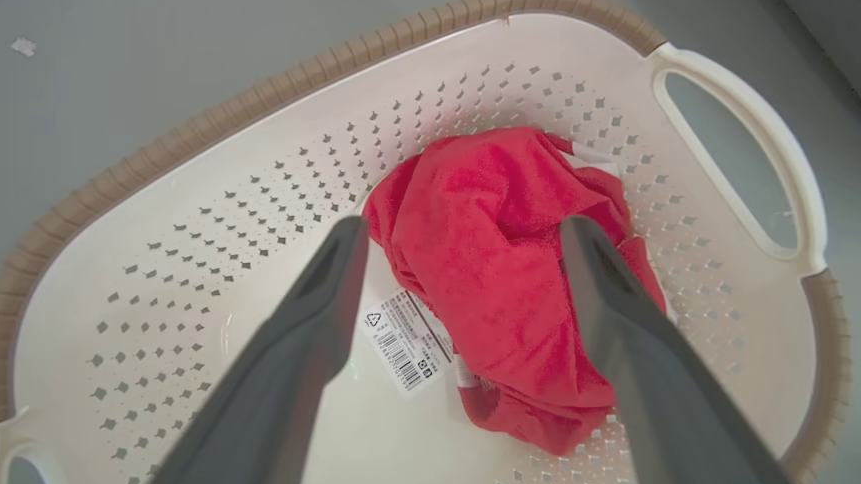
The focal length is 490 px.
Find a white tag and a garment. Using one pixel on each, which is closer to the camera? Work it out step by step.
White tag: pixel (399, 323), depth ~ 31.0 cm
Garment: pixel (470, 206), depth ~ 25.7 cm
Compare the depths: 25.7 < 31.0
Answer: garment
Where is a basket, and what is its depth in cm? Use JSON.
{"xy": [150, 271], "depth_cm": 22.0}
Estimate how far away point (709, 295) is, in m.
0.252
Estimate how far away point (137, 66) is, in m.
0.348
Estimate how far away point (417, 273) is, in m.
0.270
